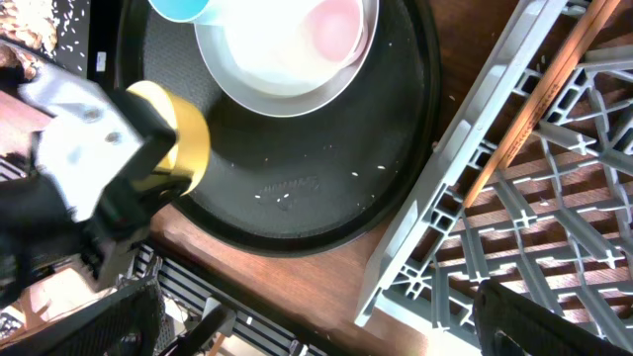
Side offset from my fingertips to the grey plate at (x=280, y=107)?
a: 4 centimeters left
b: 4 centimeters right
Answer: a
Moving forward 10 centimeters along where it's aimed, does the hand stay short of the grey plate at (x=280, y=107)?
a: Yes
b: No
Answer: a
